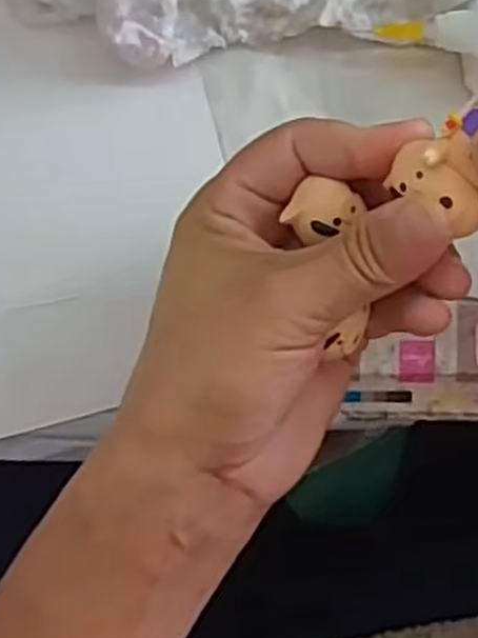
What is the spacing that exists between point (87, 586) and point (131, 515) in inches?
1.03

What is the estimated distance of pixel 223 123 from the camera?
12.93 inches

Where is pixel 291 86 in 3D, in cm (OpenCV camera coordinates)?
(2.0, -9.3, 32.6)

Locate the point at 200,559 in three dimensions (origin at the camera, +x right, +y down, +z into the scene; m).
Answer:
(-0.010, 0.069, 0.269)

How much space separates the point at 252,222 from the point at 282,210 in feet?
0.03

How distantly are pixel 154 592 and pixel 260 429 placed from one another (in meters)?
0.06

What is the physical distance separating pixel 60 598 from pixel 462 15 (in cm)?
23.8

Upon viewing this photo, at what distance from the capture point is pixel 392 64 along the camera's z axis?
0.33 meters

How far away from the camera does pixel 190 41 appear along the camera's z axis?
318 millimetres

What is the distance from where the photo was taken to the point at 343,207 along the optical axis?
0.25 m

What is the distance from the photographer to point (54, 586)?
0.27 m

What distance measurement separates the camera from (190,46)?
318 mm

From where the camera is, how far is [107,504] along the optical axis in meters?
0.26

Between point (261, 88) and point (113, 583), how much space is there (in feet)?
0.60

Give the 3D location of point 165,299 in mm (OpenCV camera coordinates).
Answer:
(-22, -7, 259)

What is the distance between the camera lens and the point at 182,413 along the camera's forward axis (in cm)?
24.4

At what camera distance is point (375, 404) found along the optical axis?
1.097 ft
